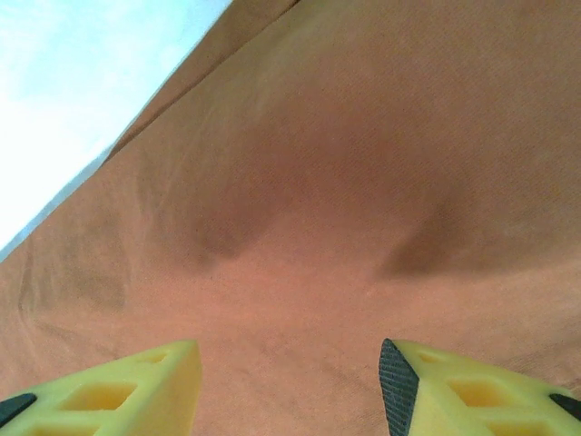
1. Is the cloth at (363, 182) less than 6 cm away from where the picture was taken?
no
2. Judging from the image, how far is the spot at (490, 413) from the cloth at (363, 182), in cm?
8.2 cm
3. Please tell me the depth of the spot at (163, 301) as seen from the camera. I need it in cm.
16.2 cm
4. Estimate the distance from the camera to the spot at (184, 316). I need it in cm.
16.2 cm
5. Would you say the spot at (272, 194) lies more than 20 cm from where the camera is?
no
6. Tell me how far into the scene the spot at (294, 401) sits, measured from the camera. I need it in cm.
15.9 cm
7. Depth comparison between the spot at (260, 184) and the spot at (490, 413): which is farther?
the spot at (260, 184)
